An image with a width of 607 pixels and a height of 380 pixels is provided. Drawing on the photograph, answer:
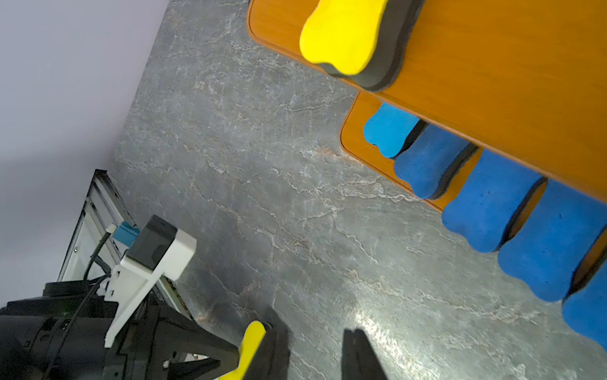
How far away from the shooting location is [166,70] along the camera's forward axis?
536 mm

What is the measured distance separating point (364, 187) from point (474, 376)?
0.15m

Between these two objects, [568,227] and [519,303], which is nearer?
[568,227]

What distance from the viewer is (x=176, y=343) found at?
0.29 meters

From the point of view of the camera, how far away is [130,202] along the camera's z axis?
55.3cm

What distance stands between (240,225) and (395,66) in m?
0.29

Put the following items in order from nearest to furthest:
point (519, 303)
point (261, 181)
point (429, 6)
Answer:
point (429, 6), point (519, 303), point (261, 181)

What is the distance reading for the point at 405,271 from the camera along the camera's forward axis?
264mm

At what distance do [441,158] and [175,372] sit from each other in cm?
27.6

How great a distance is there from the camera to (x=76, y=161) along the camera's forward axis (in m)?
0.61

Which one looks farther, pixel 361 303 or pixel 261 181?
pixel 261 181

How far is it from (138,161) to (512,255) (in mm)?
539

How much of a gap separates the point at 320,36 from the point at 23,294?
80.3cm

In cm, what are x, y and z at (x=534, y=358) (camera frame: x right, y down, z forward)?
(14.2, 9.5, 21.0)

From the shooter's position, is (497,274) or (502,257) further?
(497,274)

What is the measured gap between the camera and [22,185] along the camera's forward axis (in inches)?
22.88

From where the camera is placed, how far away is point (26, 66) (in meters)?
0.51

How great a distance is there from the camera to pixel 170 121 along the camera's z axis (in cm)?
50.7

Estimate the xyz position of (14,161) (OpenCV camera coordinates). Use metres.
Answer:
(-0.473, -0.045, 0.557)

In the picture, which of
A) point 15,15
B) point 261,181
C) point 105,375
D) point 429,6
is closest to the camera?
point 429,6

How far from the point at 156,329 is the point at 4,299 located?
0.58 m

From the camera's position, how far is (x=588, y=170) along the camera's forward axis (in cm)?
9.0

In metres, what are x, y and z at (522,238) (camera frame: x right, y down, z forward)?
(0.125, 0.025, 0.190)
